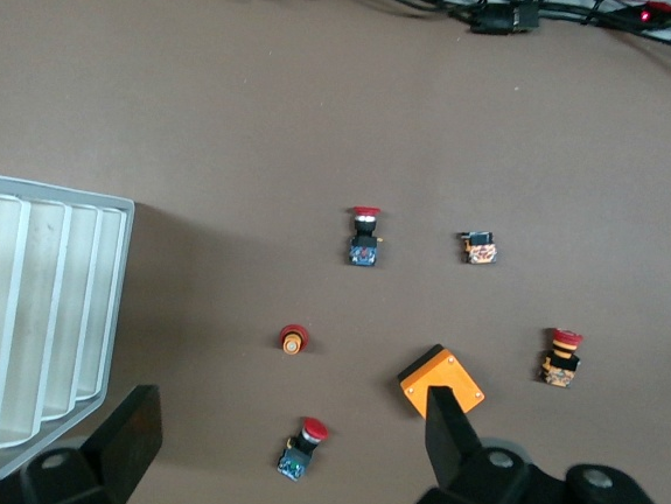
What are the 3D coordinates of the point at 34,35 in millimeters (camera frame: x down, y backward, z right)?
(-296, -604, -411)

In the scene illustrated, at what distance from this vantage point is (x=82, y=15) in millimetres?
604

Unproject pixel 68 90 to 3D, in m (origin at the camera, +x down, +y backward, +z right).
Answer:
(-0.222, -0.608, -0.366)

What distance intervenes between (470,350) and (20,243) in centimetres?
54.9

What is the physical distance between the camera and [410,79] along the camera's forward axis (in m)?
0.618

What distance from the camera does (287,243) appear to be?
623 millimetres

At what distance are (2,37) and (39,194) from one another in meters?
0.350

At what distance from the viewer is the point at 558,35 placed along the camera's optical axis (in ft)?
2.032

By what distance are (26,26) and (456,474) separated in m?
0.761

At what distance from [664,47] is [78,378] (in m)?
0.907

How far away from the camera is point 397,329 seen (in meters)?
0.631

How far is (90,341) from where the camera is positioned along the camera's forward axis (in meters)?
0.579

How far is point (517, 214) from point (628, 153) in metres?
0.178

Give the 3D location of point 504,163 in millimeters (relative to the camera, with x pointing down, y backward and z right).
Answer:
(-122, -626, 234)

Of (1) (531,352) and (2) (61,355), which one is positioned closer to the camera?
(2) (61,355)

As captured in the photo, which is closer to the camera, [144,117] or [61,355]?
[61,355]

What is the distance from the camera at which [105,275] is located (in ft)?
1.904

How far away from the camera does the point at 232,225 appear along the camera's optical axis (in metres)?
0.621

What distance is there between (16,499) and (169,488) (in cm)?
62.5

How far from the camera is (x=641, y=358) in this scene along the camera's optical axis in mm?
641
